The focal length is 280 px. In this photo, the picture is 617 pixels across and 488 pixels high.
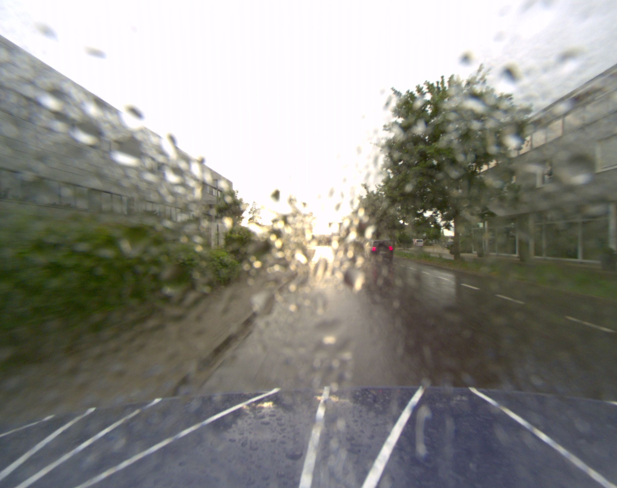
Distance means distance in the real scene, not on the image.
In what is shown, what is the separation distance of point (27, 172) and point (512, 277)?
2368 cm

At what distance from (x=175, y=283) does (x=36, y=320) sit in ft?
8.83

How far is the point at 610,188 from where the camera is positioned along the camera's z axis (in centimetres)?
1165

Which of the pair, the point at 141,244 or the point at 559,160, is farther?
the point at 559,160

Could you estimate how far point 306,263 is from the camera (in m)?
20.6

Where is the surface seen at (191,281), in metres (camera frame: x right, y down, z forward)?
(-3.07, 1.00, 7.77)

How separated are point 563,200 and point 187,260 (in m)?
18.3

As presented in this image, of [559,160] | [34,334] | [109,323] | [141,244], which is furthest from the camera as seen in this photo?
[559,160]

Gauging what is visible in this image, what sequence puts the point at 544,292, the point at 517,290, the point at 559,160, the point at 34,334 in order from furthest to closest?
the point at 559,160
the point at 517,290
the point at 544,292
the point at 34,334

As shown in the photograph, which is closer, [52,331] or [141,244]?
[52,331]

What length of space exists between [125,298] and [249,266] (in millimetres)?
7500

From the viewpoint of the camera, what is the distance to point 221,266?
946cm

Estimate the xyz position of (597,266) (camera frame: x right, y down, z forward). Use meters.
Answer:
(14.84, 1.15, 13.37)

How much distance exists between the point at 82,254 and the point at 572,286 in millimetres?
11264

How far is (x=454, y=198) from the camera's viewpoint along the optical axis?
16.5 m

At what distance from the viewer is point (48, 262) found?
13.0 ft

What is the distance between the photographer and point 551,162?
1529 cm

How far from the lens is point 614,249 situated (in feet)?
38.3

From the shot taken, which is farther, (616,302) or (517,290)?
(517,290)

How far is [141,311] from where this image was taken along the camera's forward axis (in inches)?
225

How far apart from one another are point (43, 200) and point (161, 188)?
36.8 ft

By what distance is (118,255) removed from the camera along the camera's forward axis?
5.02 meters

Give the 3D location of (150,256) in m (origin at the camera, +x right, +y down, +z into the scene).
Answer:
(-3.06, 0.25, 5.78)
